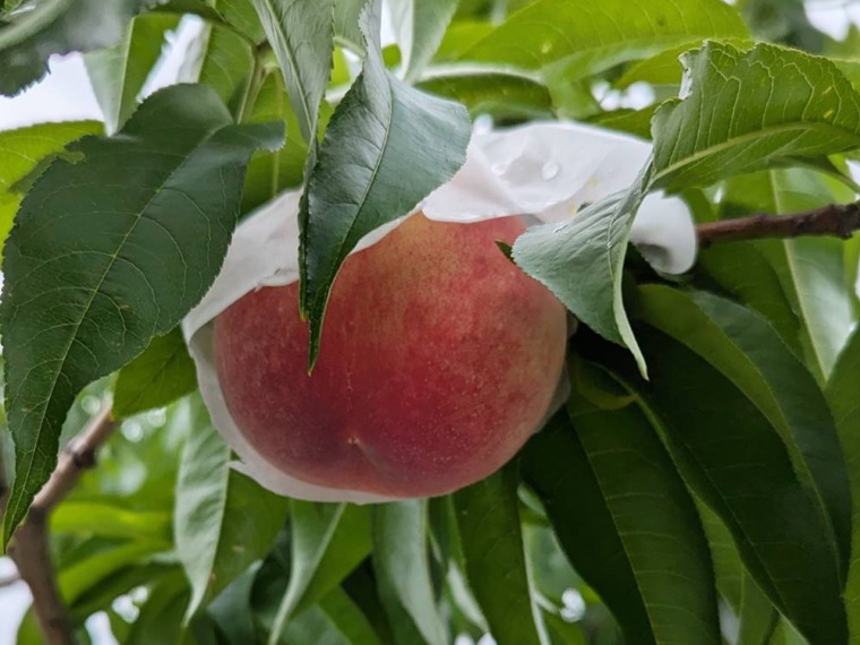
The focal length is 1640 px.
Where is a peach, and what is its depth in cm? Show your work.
Location: (397, 363)
Edges: (231, 411), (564, 316)
Apparent span = sqrt((564 - 231)**2 + (411 - 316)**2) = 346 px
Real span ~ 8.1 cm
Depth = focal length * real span / apparent span = 1640 * 8.1 / 346 = 38.4 cm
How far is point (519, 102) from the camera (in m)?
0.490
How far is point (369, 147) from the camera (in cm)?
31.4
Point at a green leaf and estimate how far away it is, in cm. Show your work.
Location: (745, 483)
Edges: (647, 329), (844, 642)
Apparent span = sqrt((844 - 647)**2 + (642 - 329)**2) = 370 px
Real span ~ 8.8 cm
Depth = focal length * real span / apparent span = 1640 * 8.8 / 370 = 39.0 cm
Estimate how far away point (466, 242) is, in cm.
38.8
